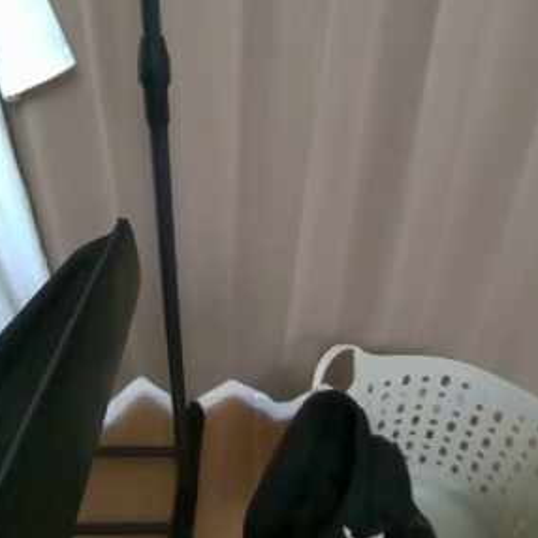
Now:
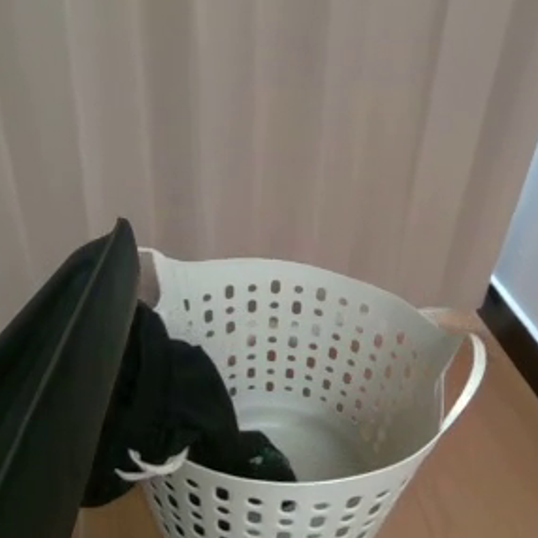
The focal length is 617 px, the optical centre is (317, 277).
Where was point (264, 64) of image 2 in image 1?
[461, 192]
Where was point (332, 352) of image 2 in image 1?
[485, 442]
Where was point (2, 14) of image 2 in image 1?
[260, 142]
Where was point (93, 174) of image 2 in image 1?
[303, 265]
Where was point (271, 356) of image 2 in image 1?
[429, 435]
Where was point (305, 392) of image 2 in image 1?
[454, 469]
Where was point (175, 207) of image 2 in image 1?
[362, 295]
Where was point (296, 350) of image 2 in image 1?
[452, 434]
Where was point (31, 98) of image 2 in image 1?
[267, 204]
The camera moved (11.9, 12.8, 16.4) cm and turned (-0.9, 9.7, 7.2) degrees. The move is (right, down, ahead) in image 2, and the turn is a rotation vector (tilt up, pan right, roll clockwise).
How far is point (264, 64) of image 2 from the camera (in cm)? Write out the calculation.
In image 1: (461, 192)
Lens distortion: small
Without the rotation = (461, 192) rotated by (0.9, -9.7, -7.2) degrees = (343, 174)
Disparity in y = 174 - 64 = 110 px
Pixels from centre = 174 - 277 = -103 px
Depth = (focal length * move down - pixels from centre * move ahead) / disparity = (617 * 12.8 - (-103) * 16.4) / 110 = (7897.6 - (-1689.2)) / 110 = 9586.8 / 110 = 87.2 cm
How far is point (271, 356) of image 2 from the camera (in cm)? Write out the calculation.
In image 1: (429, 435)
Lens distortion: small
Without the rotation = (429, 435) rotated by (0.9, -9.7, -7.2) degrees = (341, 413)
Disparity in x = 341 - 271 = 70 px
Pixels from centre = 341 - 317 = 24 px
Depth = (focal length * move right - pixels from centre * move ahead) / disparity = (617 * 11.9 - 24 * 16.4) / 70 = (7342.3 - 393.6) / 70 = 6948.7 / 70 = 99.3 cm
